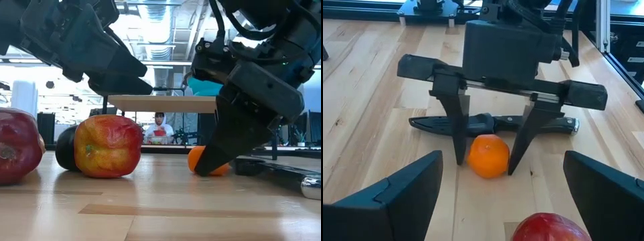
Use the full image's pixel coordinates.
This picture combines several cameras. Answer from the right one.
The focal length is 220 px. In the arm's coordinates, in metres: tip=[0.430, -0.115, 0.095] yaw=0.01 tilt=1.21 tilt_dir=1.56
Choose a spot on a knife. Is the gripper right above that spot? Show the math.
Knife: pixel (493, 124)
Where the gripper would land: (493, 240)
Offset right in the image ≈ 0.000 m
Offset up in the image ≈ 0.116 m
Image right, in the arm's axes = (cos(yaw), sin(yaw)) = (cos(0.01), sin(0.01)) = (1.000, 0.010)
Image up, in the arm's axes = (-sin(yaw), cos(yaw)) = (-0.010, 1.000)
Move = offset right × image right + offset up × image up = 0.000 × (1.000, 0.010) + 0.116 × (-0.010, 1.000) = (-0.001, 0.116) m
New position = tip + move = (0.430, -0.115) + (-0.001, 0.116) = (0.429, 0.001) m
Length of the move = √((-0.001)² + 0.116²) = 0.116 m
Lined up (within 0.02 m)? 0.116 ≥ 0.02, so no
